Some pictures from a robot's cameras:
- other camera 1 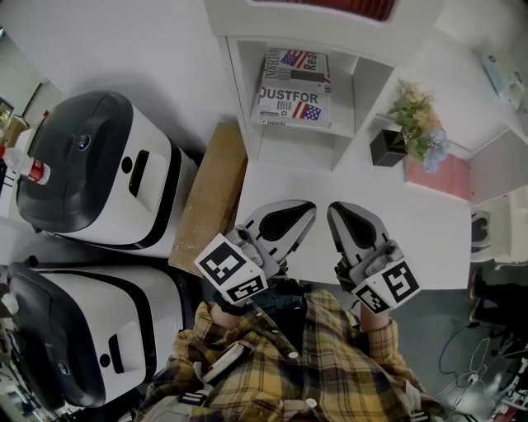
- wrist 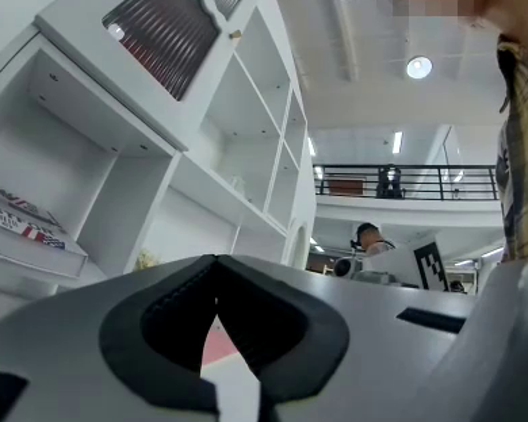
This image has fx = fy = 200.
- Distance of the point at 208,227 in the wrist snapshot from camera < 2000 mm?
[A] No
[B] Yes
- B
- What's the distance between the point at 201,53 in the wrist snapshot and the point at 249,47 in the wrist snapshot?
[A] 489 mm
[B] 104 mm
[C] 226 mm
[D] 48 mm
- A
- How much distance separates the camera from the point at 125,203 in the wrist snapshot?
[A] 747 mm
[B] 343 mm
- B
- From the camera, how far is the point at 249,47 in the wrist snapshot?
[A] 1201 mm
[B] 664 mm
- B
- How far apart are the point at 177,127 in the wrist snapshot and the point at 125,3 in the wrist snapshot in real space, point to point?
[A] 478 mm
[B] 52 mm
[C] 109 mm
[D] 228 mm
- D
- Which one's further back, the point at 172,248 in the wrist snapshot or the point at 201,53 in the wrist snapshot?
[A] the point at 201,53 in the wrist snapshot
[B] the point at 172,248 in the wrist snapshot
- B
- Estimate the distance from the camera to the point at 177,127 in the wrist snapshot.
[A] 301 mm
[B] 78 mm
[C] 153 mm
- A
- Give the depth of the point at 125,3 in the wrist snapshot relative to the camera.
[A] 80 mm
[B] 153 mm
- B
